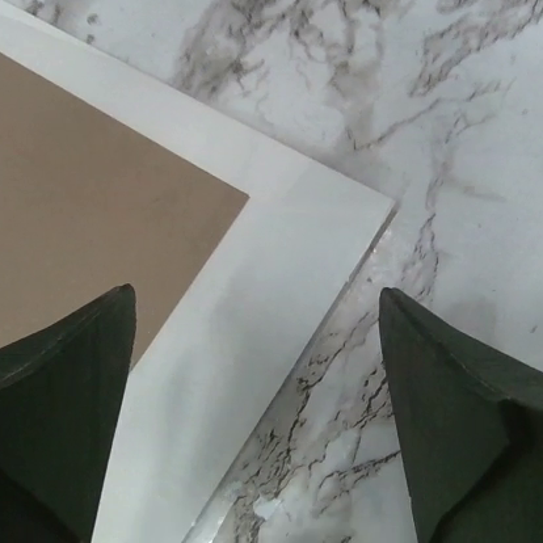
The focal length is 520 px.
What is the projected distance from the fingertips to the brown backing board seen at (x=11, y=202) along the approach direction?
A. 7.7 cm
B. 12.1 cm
A.
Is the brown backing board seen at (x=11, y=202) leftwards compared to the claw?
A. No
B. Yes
B.
